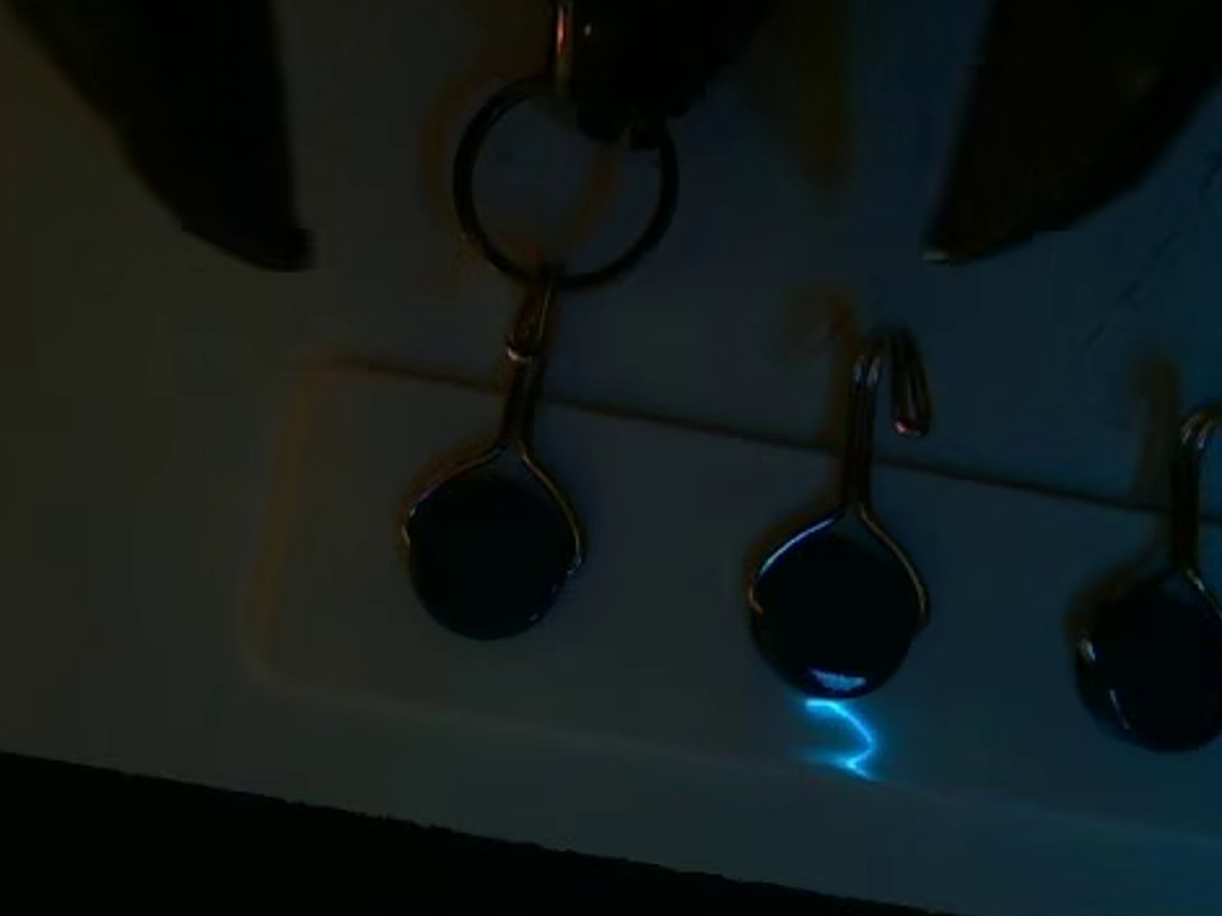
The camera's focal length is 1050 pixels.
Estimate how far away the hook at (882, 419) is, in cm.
12.7
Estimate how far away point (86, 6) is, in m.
0.072
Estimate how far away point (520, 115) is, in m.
0.120
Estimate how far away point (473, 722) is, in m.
0.125
